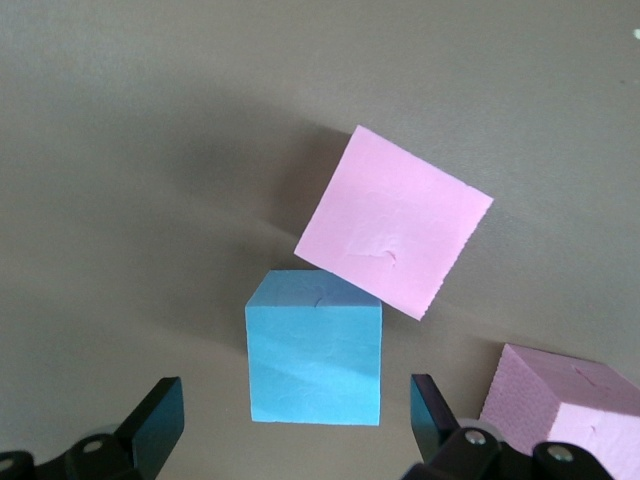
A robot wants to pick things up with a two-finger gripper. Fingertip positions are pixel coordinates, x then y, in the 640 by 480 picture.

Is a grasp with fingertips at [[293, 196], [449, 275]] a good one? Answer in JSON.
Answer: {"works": true}

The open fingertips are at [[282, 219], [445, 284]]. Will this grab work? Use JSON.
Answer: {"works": true}

